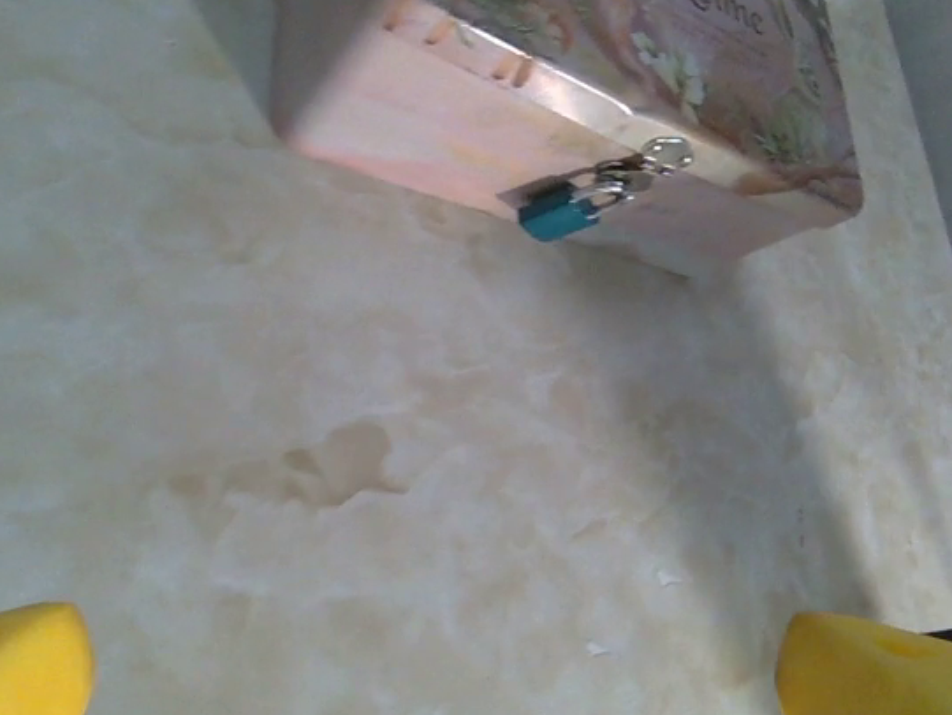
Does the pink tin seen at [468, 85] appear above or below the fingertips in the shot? above
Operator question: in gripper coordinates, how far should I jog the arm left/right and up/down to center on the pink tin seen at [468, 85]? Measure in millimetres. right 10 mm / up 63 mm
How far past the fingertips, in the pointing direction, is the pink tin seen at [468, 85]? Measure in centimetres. 16 cm
